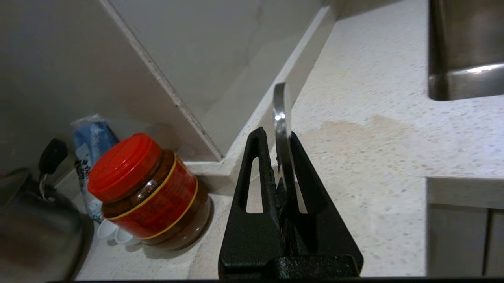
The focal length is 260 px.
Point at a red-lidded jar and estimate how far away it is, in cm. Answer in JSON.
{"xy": [152, 195], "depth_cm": 22.8}
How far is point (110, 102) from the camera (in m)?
0.297
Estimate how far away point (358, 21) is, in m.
0.537
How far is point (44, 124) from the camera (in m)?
0.431
